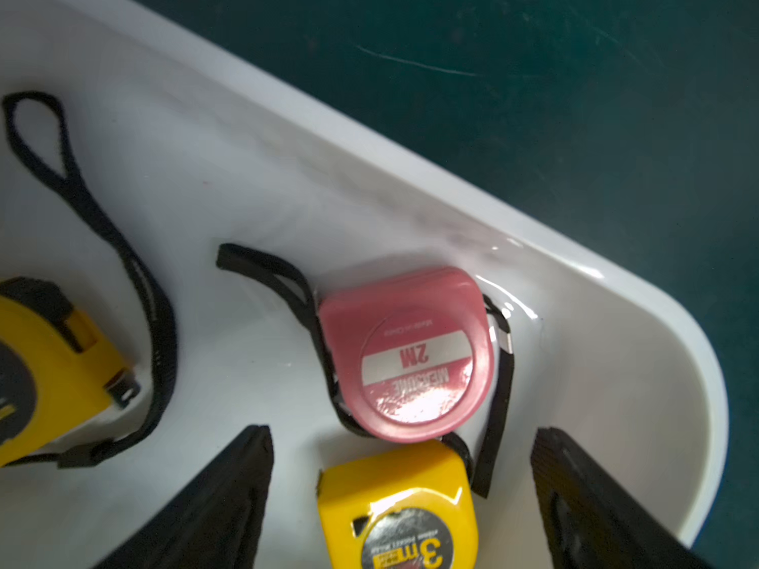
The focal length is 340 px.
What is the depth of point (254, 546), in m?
0.084
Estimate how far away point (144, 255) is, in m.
0.124
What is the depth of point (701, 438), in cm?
9.2
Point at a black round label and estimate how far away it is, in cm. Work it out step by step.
Pixel: (407, 542)
Opposite edges: (366, 538), (451, 538)
Apparent span = 451 - 366 = 85 px
True span ≈ 3.3 cm
Distance = focal length · true span / apparent span = 340 · 3.3 / 85 = 13.2 cm
